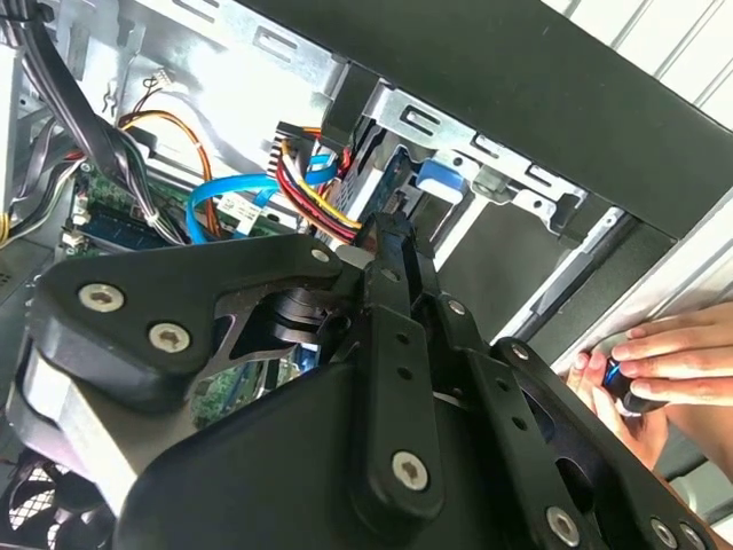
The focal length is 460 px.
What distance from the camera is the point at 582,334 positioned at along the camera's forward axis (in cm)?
18.4

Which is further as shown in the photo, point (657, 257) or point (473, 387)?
point (657, 257)

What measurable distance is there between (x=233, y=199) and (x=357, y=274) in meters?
0.173

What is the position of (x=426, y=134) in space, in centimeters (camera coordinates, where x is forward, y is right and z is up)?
(14.1, 1.9, 4.3)

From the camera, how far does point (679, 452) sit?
2125 millimetres

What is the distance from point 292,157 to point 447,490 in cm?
12.9

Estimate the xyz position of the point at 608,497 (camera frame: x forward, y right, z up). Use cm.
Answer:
(8.5, 4.6, -4.3)

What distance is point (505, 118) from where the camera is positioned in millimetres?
134

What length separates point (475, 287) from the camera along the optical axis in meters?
0.252

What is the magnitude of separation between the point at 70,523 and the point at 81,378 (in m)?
0.360

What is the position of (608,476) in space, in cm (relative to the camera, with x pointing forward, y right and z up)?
(8.8, 4.8, -4.0)

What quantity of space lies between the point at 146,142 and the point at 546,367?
11.35 inches

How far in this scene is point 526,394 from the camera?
108mm

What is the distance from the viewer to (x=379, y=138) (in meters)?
0.197

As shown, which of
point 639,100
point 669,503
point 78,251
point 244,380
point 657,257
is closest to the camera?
point 669,503

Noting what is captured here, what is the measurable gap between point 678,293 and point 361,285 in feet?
1.321

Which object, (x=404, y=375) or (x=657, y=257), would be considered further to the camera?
(x=657, y=257)

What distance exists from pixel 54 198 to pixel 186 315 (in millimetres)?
303

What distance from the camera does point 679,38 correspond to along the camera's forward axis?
0.288 metres

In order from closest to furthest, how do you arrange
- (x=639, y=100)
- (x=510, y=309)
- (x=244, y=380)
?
(x=639, y=100) → (x=510, y=309) → (x=244, y=380)

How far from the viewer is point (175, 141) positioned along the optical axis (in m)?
0.300

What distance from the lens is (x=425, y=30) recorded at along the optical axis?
0.121 metres

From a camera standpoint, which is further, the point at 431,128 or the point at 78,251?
the point at 78,251
